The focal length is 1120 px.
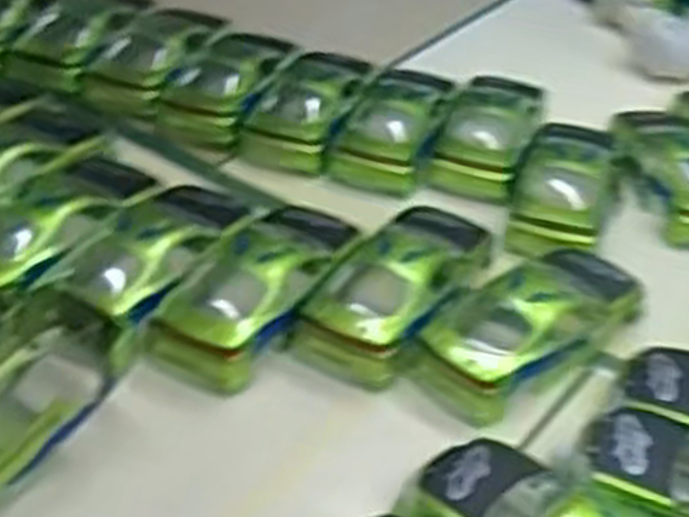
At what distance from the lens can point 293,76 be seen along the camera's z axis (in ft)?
2.17

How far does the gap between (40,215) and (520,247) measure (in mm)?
237

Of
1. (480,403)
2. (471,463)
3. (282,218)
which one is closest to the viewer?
(471,463)

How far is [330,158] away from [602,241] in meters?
0.16

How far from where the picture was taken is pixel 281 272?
50.5 cm

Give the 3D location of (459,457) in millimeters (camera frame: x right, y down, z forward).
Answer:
(45, 77, 433)

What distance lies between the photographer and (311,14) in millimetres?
780

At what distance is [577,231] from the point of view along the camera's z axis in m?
0.57

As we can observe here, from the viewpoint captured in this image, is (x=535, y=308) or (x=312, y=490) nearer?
(x=312, y=490)

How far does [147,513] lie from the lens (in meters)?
0.43

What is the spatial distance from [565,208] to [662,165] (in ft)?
0.27

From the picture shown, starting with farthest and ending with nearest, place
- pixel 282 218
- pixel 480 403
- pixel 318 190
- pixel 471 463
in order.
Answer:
pixel 318 190 → pixel 282 218 → pixel 480 403 → pixel 471 463

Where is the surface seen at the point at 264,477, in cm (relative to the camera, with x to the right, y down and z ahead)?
(-3.1, 8.6, 44.4)

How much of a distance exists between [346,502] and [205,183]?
217 millimetres

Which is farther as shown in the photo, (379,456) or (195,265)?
(195,265)

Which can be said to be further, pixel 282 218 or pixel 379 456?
pixel 282 218

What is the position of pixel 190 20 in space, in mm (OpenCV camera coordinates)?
(-100, -154, 728)

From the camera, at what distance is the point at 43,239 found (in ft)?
1.70

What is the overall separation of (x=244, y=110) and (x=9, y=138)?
0.13 m

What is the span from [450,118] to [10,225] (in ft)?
0.82

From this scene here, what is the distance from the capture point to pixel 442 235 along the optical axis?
55.4 cm

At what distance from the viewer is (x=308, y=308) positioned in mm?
497

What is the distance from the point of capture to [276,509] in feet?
1.41
